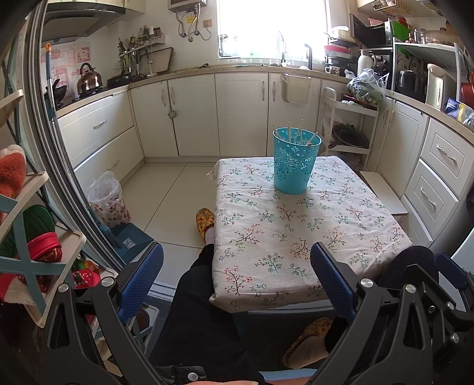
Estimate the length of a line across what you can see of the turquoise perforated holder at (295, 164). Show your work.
Physical size: about 11.0 cm
Opposite edges: (273, 160), (315, 160)
Apparent size = 315 - 273 = 42 px
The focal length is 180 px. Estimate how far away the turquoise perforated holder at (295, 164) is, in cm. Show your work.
Distance from the camera = focal length * physical size / apparent size = 180 * 11.0 / 42 = 47.1 cm
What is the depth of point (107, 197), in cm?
79.0
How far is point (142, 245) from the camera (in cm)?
83.5
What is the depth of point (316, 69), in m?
1.290
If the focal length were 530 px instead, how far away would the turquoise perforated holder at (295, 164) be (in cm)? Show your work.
Distance from the camera = focal length * physical size / apparent size = 530 * 11.0 / 42 = 138.8 cm
